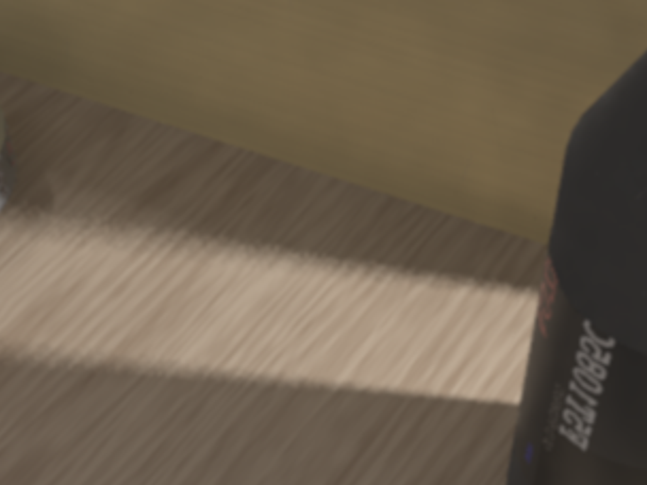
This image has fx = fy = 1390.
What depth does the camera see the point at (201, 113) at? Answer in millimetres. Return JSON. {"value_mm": 633}
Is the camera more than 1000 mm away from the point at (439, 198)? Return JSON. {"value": false}
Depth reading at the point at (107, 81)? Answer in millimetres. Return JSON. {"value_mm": 644}
